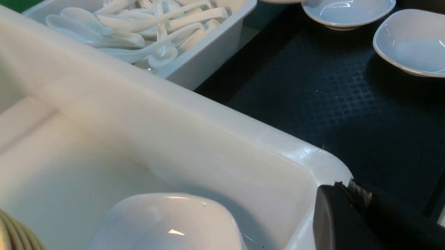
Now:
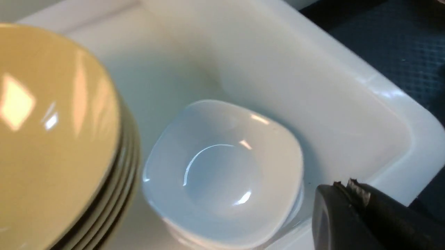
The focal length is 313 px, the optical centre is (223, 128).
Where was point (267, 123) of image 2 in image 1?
[196, 201]
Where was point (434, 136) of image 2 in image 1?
[337, 174]
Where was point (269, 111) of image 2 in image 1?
[198, 185]
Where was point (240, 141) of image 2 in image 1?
[170, 231]
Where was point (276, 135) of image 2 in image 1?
[206, 211]
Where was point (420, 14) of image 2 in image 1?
[319, 45]
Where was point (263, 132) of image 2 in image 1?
[193, 212]
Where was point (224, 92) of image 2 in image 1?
[154, 177]
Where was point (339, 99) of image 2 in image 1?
[245, 161]
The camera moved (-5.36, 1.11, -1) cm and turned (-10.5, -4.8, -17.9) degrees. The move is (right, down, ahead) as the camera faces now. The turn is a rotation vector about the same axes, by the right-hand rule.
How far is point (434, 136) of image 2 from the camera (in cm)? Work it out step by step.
In image 1: (337, 174)
Lens distortion: small
Corrected for the turn = (337, 174) rotated by (10.5, 4.8, 17.9) degrees = (353, 155)
Parallax in x = 353 − 434 = -81 px
Pixels from centre = 353 − 223 = 130 px
Depth = (focal length × move right − pixels from centre × move ahead) ÷ parallax = (313 × (-5.36) − 130 × (-1)) ÷ (-81) = (-1677.68 − (-130)) ÷ (-81) = -1547.68 ÷ (-81) = 19.1 cm
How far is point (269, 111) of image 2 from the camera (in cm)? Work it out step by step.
In image 1: (198, 185)
Lens distortion: small
Corrected for the turn = (198, 185) rotated by (10.5, 4.8, 17.9) degrees = (217, 122)
Parallax in x = 217 − 269 = -52 px
Pixels from centre = 217 − 223 = -6 px
Depth = (focal length × move right − pixels from centre × move ahead) ÷ parallax = (313 × (-5.36) − (-6) × (-1)) ÷ (-52) = (-1677.68 − 6) ÷ (-52) = -1683.68 ÷ (-52) = 32.4 cm
